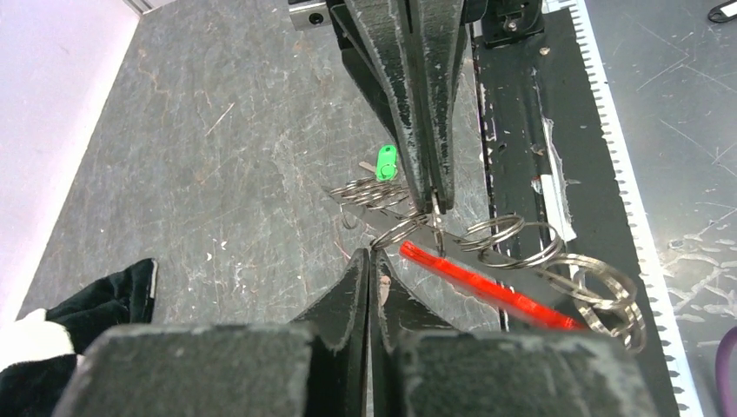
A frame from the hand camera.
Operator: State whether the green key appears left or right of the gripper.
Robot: right
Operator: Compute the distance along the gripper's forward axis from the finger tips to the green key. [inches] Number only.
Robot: 9.2
